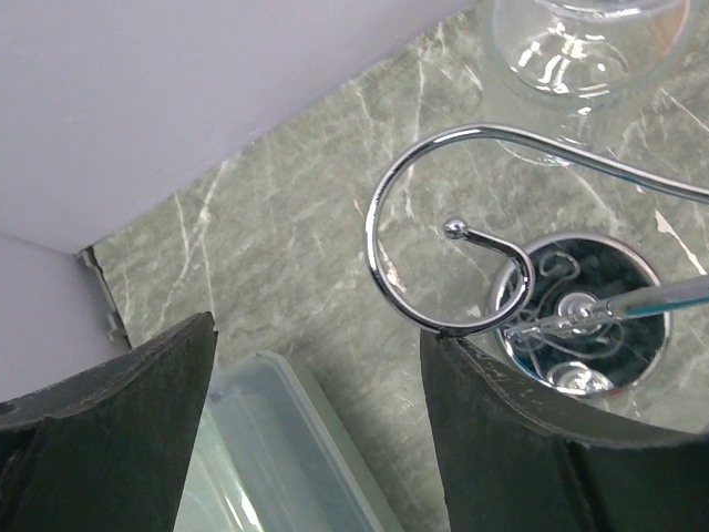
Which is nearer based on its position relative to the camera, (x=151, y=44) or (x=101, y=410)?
(x=101, y=410)

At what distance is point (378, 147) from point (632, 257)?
9.83 inches

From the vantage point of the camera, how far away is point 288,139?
19.90 inches

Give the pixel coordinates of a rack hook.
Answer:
[456, 229]

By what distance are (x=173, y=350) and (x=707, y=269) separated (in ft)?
1.50

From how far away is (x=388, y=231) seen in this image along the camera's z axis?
470 mm

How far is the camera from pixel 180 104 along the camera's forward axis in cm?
42.6

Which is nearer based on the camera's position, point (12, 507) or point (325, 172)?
point (12, 507)

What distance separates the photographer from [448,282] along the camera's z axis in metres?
0.45

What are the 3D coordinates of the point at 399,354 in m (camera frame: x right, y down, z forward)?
(0.042, 0.082, 0.448)

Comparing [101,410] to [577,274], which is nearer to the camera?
[101,410]

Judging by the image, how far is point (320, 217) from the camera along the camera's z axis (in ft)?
1.59

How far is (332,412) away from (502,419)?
38.2cm

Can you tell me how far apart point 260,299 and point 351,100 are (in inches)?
8.94

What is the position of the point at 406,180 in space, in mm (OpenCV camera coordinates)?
(50, -84, 474)

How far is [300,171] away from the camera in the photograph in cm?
49.7

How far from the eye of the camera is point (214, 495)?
254 millimetres

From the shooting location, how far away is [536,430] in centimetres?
6.7
